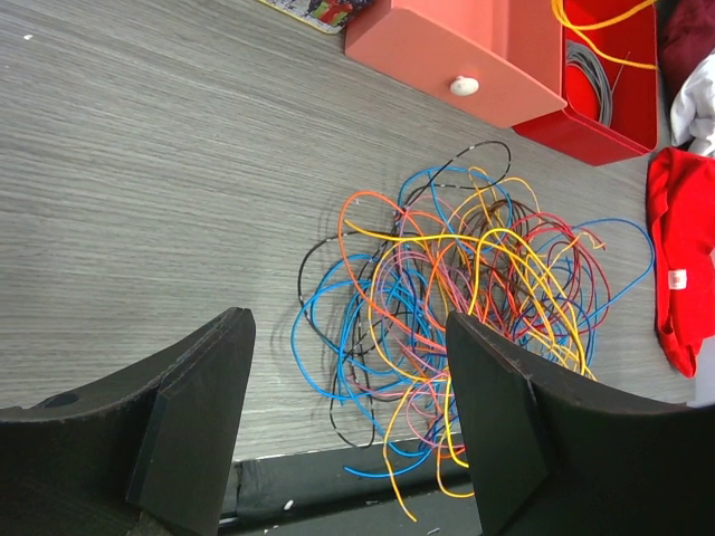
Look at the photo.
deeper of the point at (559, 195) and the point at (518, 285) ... The point at (559, 195)
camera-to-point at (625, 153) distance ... 46.5 cm
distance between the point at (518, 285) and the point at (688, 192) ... 37.9 cm
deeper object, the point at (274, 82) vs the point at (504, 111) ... The point at (504, 111)
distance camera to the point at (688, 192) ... 58.6 cm
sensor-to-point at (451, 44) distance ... 29.5 cm
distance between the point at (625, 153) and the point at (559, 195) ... 8.4 cm
